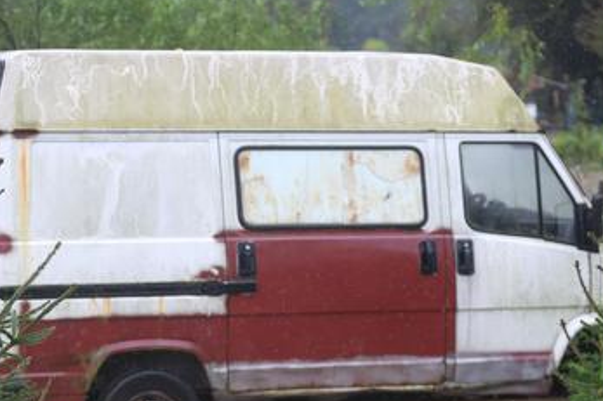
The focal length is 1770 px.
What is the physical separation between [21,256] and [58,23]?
992 cm

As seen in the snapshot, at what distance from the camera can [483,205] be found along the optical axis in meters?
11.9

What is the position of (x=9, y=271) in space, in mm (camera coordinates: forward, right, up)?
(10866, -1797, -438)

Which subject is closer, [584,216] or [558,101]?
[584,216]

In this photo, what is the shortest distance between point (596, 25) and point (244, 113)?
123ft

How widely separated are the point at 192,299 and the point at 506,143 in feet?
8.01

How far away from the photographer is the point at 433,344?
1174 cm

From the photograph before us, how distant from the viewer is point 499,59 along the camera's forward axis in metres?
28.0

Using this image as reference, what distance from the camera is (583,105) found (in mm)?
53688

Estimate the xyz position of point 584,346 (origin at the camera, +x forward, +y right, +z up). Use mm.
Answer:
(12354, 1979, -1020)

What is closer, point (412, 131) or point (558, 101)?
point (412, 131)

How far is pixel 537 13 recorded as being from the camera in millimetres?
50836

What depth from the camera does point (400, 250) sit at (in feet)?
38.1

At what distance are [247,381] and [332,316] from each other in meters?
0.69

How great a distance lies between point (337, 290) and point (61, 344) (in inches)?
72.0

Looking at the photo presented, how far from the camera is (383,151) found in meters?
11.7

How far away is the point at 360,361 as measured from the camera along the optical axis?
38.1 ft

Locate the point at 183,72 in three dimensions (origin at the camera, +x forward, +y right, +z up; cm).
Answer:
(1137, -76, 82)

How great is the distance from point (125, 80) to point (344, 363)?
2.33m

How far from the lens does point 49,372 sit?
1100 centimetres
